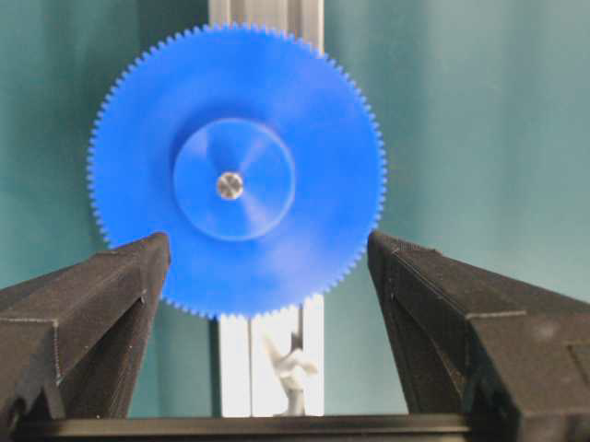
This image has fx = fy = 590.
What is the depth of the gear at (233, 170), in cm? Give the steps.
Physical size: about 15.4 cm
Edge pixels: (88, 174), (382, 167)
Size in the image = sqrt((382 - 88)^2 + (174 - 167)^2) = 294 px
Distance = focal length * physical size / size in the image = 590 * 15.4 / 294 = 30.9 cm
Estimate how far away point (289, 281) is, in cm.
31.4
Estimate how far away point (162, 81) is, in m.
0.297
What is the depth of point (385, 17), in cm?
33.8
